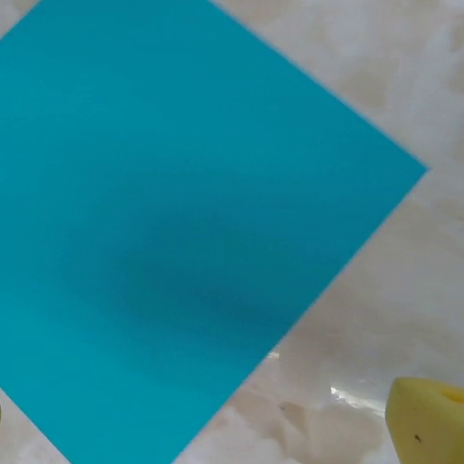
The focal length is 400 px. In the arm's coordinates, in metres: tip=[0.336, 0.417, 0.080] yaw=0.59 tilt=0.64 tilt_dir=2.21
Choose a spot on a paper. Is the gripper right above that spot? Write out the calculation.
Paper: pixel (141, 232)
Where the gripper would land: (199, 365)
Offset right in the image ~ -0.025 m
Offset up in the image ~ 0.056 m
Image right, in the arm's axes = (cos(yaw), sin(yaw)) = (cos(0.59), sin(0.59)) = (0.831, 0.556)
Image up, in the arm's axes = (-sin(yaw), cos(yaw)) = (-0.556, 0.831)
Move = offset right * image right + offset up * image up = -0.025 * (0.831, 0.556) + 0.056 * (-0.556, 0.831) = (-0.052, 0.033) m
Goal = tip + move = (0.336, 0.417) + (-0.052, 0.033) = (0.284, 0.450) m
Distance to move = sqrt((-0.052)**2 + 0.033**2) = 0.062 m
Lined up (within 0.02 m)? 0.062 >= 0.02, so no
